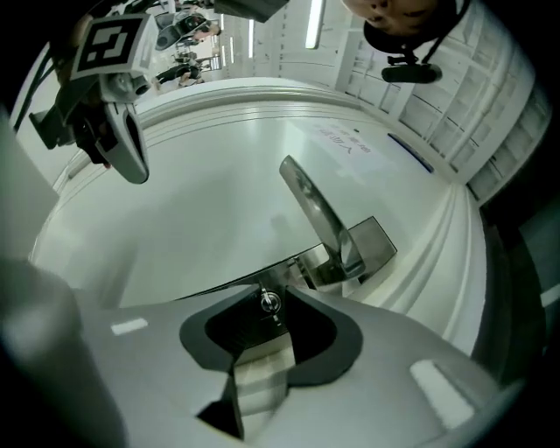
the door handle located at [318, 218] z-depth (cm)	10.9
camera range to the point at [305, 200] (cm)	11.9
depth at the point at [228, 269] (cm)	13.7
depth of the point at [276, 322] (cm)	11.7
closer one (the point at [159, 175], the point at [165, 275])	point at [165, 275]
